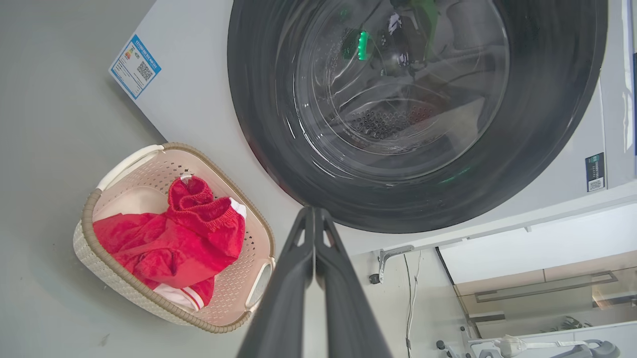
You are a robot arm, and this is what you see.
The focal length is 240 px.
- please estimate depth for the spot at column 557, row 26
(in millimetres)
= 231
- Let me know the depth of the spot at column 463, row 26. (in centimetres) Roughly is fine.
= 30
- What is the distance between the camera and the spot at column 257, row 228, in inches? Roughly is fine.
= 18
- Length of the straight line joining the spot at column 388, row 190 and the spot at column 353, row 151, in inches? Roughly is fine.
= 3
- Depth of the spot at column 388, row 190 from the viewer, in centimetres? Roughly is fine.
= 40
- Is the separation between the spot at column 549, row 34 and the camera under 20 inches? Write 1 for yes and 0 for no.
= 1
